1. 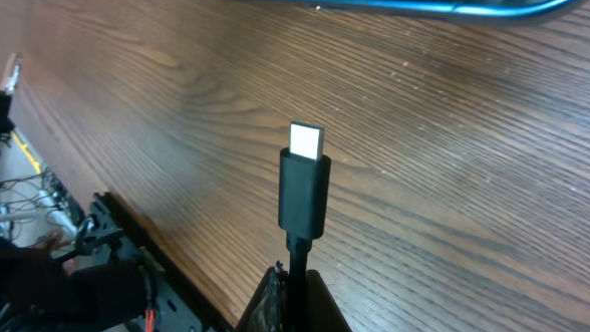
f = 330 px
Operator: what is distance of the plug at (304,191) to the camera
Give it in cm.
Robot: 8.3 cm
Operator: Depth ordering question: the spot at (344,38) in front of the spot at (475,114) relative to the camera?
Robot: No
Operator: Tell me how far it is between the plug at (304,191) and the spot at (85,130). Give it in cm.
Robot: 52.1 cm
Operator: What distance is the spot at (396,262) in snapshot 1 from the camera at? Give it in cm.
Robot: 23.6 cm
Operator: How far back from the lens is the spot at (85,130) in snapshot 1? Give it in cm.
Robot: 49.2 cm
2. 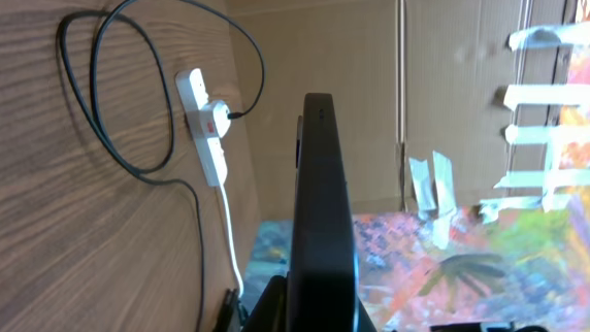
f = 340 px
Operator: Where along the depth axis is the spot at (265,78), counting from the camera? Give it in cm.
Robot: 91.2 cm
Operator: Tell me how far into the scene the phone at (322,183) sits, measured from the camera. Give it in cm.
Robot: 8.2 cm
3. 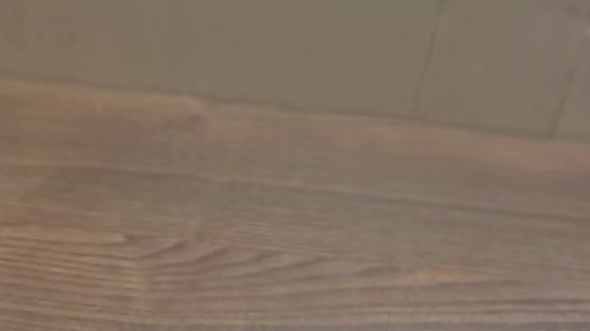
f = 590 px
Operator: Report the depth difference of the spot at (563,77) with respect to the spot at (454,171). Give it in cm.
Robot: 8.3 cm
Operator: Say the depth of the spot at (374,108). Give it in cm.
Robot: 63.5 cm
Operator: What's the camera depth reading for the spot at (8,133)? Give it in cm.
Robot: 49.0 cm
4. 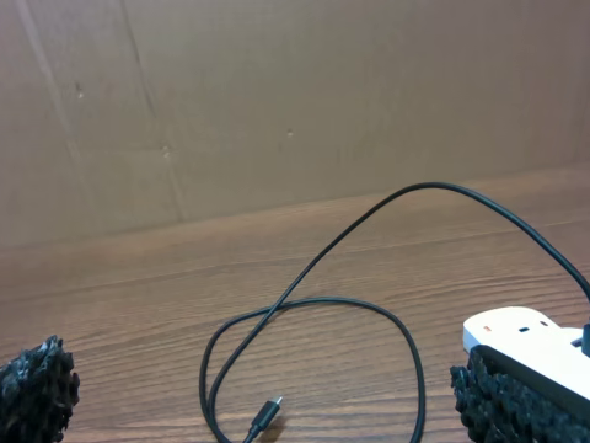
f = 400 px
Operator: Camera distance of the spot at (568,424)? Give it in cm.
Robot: 6.6 cm
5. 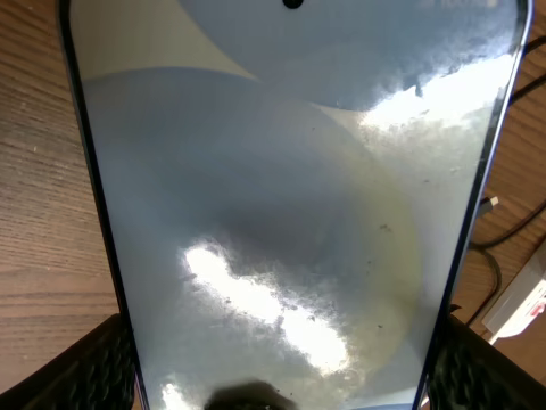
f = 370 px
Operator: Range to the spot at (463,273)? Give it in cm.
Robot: 39.6 cm
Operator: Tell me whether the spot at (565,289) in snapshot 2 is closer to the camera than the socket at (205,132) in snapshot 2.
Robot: No
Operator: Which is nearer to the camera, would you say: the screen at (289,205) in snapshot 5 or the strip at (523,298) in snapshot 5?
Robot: The screen
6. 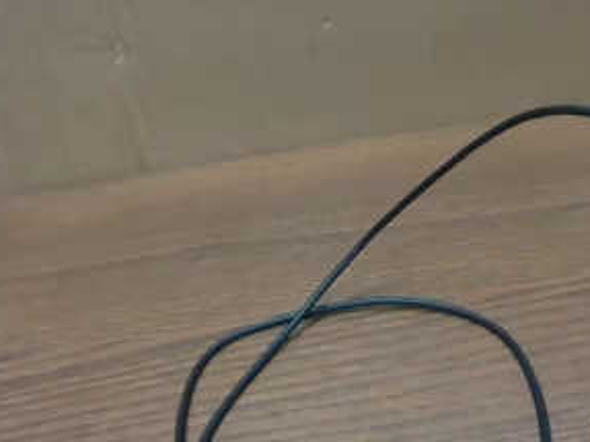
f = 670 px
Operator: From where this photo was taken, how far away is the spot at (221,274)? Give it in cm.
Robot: 47.4 cm
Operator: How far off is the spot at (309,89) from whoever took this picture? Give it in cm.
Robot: 60.8 cm
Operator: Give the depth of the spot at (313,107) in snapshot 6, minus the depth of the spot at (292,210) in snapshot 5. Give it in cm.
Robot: 54.3 cm
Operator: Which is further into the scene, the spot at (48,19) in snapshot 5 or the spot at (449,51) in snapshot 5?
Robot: The spot at (48,19) in snapshot 5
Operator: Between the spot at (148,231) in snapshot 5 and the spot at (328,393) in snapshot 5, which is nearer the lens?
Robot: The spot at (148,231) in snapshot 5
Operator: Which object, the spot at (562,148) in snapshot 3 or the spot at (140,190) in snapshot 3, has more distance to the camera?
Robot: The spot at (562,148) in snapshot 3
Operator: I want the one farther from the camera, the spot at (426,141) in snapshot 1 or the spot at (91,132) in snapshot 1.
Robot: The spot at (91,132) in snapshot 1
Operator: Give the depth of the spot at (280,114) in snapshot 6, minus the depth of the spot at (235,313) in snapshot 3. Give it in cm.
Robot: 27.4 cm
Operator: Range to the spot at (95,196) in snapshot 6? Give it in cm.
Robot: 61.9 cm
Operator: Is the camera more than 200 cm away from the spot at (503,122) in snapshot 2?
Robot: No
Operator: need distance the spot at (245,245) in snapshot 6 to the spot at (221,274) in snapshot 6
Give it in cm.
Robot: 3.6 cm
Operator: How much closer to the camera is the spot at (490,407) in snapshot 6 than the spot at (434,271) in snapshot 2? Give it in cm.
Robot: 75.3 cm
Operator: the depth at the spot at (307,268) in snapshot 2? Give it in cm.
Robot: 6.1 cm
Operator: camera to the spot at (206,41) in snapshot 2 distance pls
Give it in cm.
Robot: 67.2 cm
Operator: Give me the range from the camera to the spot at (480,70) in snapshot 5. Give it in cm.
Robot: 6.2 cm
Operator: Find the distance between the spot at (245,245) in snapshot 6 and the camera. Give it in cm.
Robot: 50.0 cm
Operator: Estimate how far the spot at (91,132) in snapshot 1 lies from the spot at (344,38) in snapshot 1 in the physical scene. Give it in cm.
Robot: 40.6 cm
